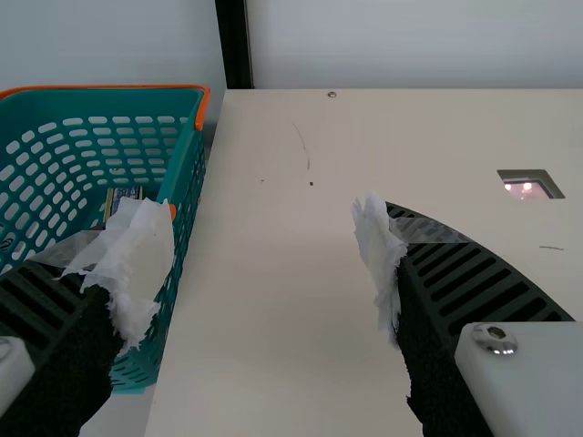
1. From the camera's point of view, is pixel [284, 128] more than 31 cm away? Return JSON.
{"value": true}
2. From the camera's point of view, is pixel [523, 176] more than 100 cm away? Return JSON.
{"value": false}
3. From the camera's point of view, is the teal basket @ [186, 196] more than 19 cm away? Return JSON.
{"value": true}
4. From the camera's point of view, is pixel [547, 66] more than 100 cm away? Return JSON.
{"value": false}
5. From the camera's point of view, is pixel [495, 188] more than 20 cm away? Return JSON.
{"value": true}
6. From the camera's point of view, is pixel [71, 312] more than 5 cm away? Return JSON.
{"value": true}
